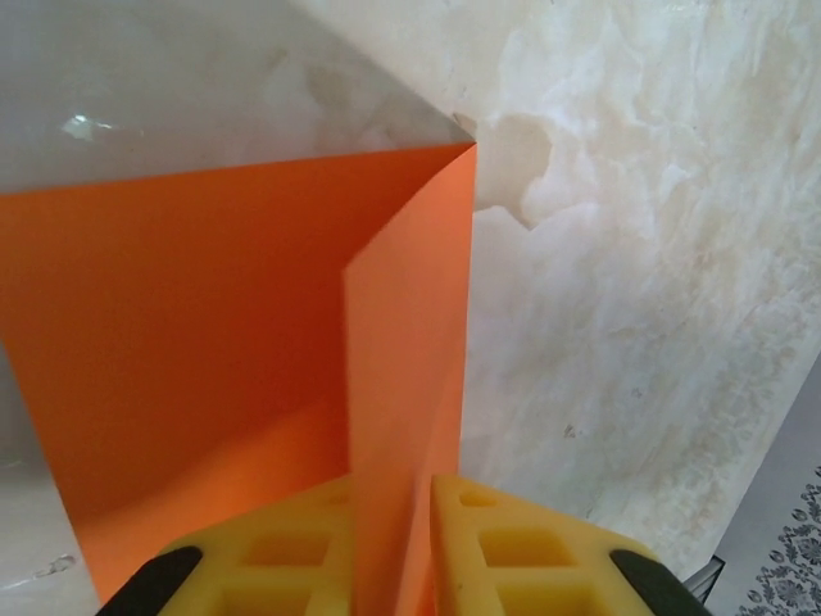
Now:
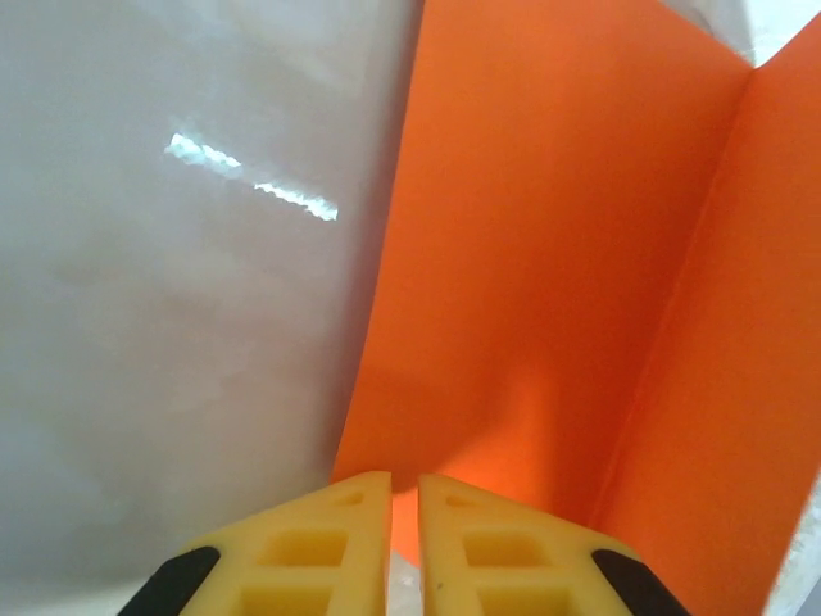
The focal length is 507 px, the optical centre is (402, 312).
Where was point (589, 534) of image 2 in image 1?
on the gripper
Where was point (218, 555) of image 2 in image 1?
on the gripper
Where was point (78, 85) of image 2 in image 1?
out of view
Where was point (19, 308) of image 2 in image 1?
out of view
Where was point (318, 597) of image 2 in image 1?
on the gripper
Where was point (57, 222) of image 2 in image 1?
out of view
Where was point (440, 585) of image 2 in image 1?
on the gripper
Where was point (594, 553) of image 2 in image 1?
on the gripper
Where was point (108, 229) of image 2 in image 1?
out of view
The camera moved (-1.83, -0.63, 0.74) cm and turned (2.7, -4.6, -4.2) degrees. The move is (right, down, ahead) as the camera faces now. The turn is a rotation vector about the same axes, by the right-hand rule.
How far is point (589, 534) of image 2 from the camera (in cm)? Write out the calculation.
Match in image 1: it moves with the camera, so can't triangulate
Depth by eye ≈ 6.8 cm
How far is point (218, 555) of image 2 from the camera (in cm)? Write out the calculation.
Match in image 1: it moves with the camera, so can't triangulate
Depth by eye ≈ 6.2 cm
